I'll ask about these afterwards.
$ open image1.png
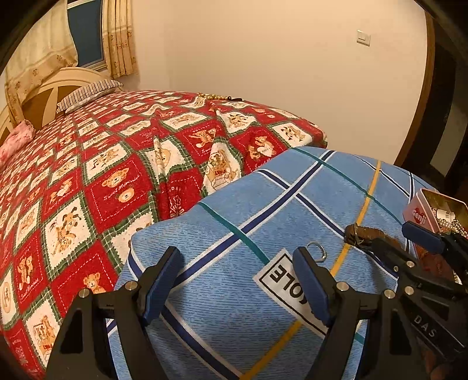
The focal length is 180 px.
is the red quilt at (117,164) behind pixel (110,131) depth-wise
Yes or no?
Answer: no
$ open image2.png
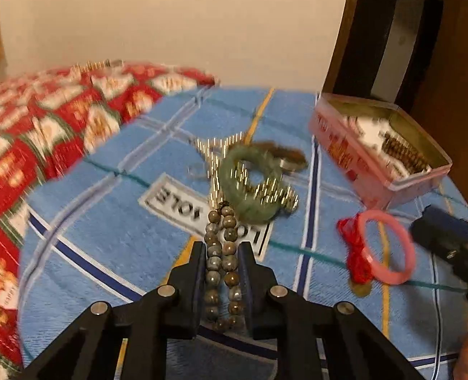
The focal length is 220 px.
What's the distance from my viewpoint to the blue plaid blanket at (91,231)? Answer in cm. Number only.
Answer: 11.9
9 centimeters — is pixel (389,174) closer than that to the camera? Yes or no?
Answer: no
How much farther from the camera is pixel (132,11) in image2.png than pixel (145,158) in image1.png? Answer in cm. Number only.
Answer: 72.7
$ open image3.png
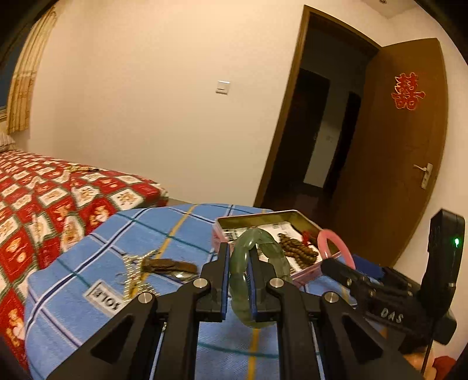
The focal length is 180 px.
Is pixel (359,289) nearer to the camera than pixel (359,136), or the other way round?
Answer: pixel (359,289)
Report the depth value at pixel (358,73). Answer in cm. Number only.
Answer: 209.6
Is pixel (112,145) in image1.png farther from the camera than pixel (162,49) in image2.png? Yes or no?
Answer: no
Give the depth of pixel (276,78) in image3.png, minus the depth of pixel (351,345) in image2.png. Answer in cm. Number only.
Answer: 100.9
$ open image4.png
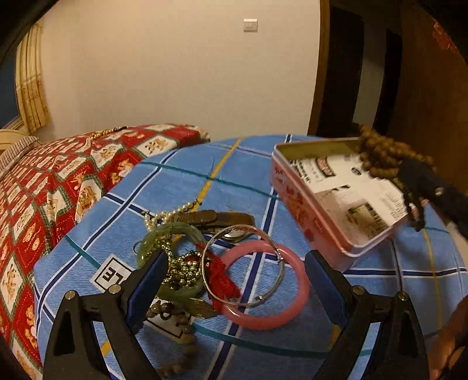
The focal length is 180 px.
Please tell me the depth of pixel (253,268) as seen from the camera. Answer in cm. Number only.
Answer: 14.4
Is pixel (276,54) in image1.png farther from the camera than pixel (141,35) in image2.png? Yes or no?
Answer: no
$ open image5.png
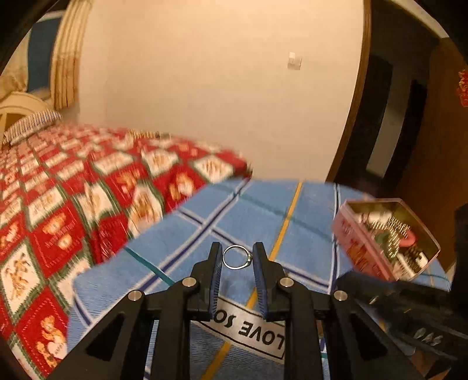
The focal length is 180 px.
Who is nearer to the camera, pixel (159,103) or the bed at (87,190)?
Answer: bed at (87,190)
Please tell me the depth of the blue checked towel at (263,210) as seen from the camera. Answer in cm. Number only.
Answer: 24.1
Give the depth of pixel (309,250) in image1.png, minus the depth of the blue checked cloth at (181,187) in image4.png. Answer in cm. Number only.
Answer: -6.8
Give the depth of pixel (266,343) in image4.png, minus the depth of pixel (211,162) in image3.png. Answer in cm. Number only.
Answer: -123.8
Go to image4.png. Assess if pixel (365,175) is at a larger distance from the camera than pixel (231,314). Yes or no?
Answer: yes
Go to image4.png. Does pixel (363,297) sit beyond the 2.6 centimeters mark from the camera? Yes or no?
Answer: yes
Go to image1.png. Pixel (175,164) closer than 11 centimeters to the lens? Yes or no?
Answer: no
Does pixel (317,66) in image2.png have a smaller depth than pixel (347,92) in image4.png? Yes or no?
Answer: yes
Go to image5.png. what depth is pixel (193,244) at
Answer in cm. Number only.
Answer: 17.6
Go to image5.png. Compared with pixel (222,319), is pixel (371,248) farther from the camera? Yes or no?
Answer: yes
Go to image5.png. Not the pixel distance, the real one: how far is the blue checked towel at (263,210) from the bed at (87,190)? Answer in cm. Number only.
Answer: 26.3
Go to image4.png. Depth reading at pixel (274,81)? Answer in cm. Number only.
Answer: 97.3
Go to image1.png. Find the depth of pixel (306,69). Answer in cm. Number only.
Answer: 89.9
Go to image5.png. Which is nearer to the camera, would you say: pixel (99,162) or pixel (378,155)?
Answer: pixel (99,162)
